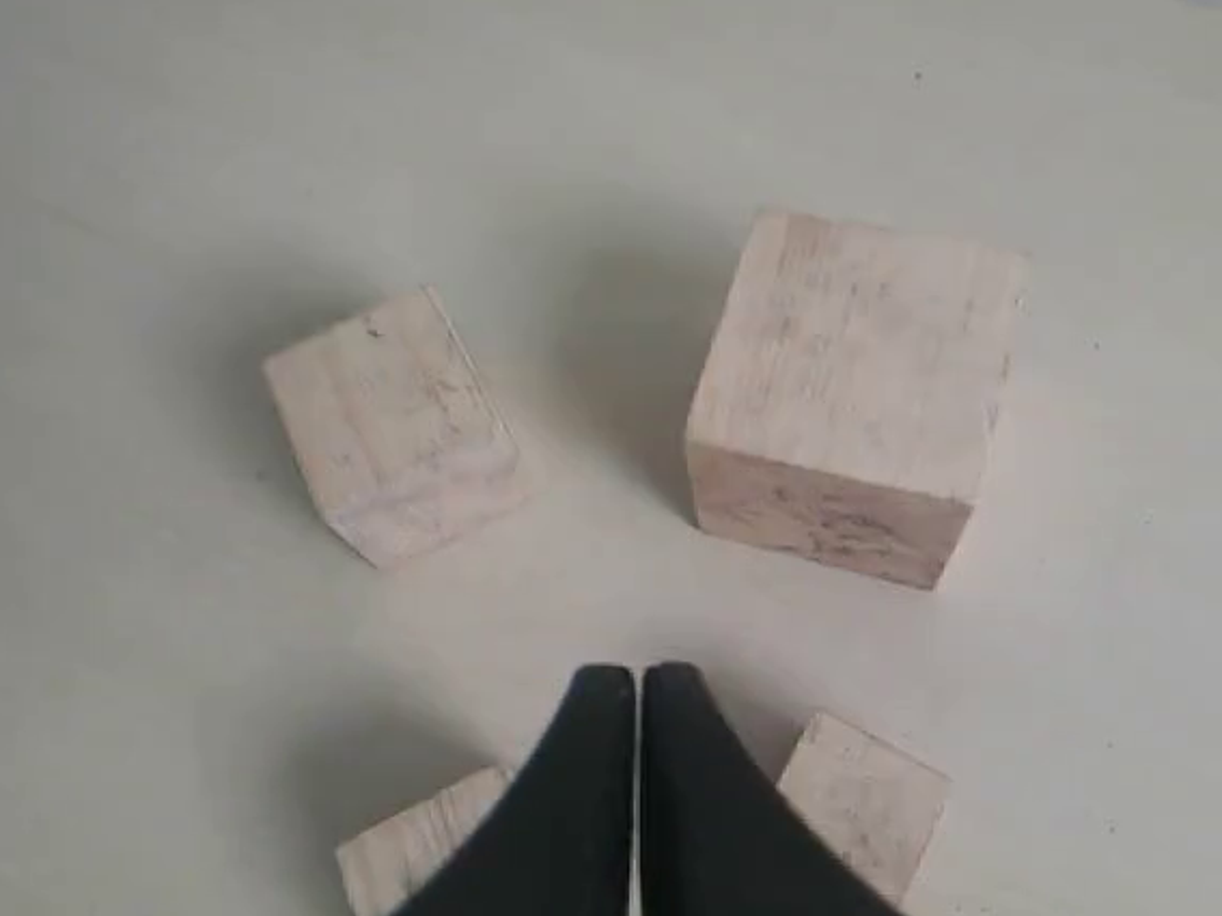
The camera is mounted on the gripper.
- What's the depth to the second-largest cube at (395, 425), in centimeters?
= 30.6
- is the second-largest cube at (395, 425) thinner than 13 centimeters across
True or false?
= true
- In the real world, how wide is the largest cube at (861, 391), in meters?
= 0.076
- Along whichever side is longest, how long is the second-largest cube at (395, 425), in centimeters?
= 7.9
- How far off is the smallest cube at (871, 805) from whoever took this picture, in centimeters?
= 27.5
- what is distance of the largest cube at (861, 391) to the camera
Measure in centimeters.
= 27.7
